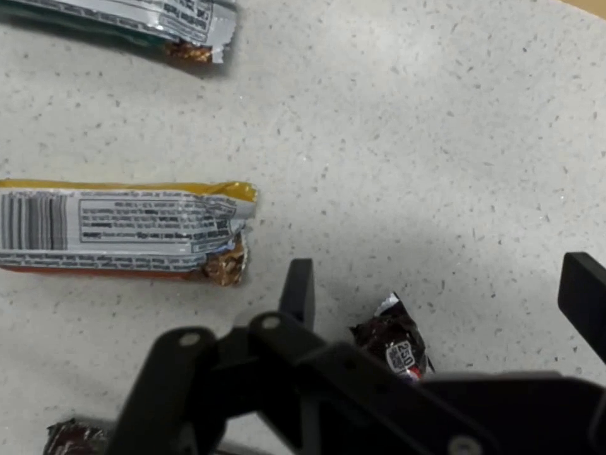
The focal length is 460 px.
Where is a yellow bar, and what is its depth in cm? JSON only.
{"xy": [120, 222], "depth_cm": 19.5}
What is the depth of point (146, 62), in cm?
21.4
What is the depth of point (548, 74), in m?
0.20
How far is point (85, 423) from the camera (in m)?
0.23
